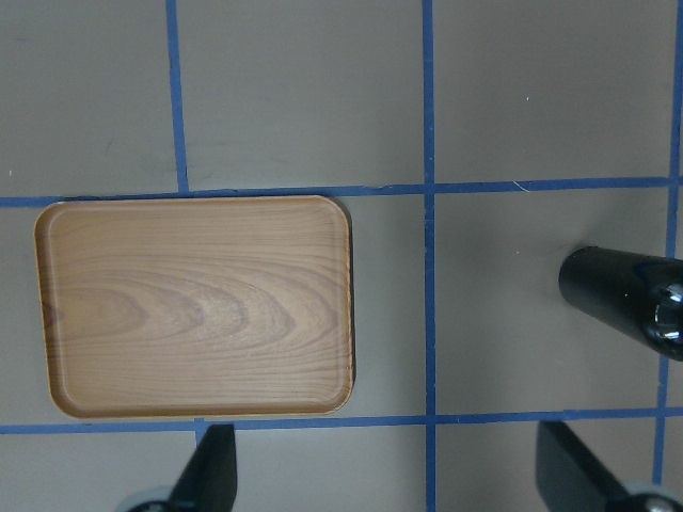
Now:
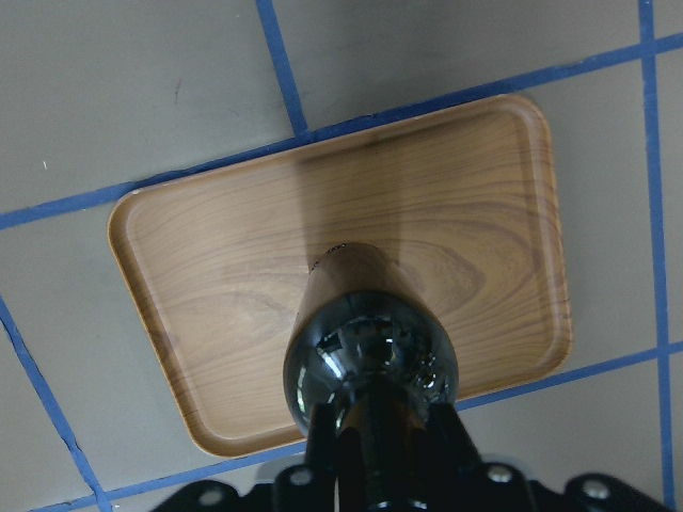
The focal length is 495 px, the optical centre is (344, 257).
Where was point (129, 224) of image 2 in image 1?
[51, 224]
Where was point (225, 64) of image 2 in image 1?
[143, 136]
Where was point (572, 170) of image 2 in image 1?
[368, 259]
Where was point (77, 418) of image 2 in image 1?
out of view
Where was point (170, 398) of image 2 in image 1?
[44, 360]
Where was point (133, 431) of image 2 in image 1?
[10, 380]
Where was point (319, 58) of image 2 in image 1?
[205, 146]
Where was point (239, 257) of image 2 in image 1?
[121, 265]
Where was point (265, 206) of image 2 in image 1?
[147, 233]
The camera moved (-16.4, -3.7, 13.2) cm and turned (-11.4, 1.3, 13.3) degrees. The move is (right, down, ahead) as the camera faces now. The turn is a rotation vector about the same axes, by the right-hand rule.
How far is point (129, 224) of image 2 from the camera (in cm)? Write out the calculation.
Match in image 1: (51, 224)
Lens distortion: small
With the camera's turn undone = (51, 224) rotated by (11.4, -1.3, -13.3) degrees = (18, 195)
Shift in x = 18 - 129 = -111 px
Pixels from centre = 18 - 344 = -326 px
Depth = (focal length * move right - pixels from centre * move ahead) / shift = (495 * (-16.4) - (-326) * 13.2) / (-111) = (-8118 - (-4303.2)) / (-111) = -3814.8 / (-111) = 34.4 cm
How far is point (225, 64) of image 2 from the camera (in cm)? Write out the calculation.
Match in image 1: (143, 136)
Lens distortion: small
With the camera's turn undone = (143, 136) rotated by (11.4, -1.3, -13.3) degrees = (81, 80)
Shift in x = 81 - 225 = -144 px
Pixels from centre = 81 - 344 = -263 px
Depth = (focal length * move right - pixels from centre * move ahead) / shift = (495 * (-16.4) - (-263) * 13.2) / (-144) = (-8118 - (-3471.6)) / (-144) = -4646.4 / (-144) = 32.3 cm
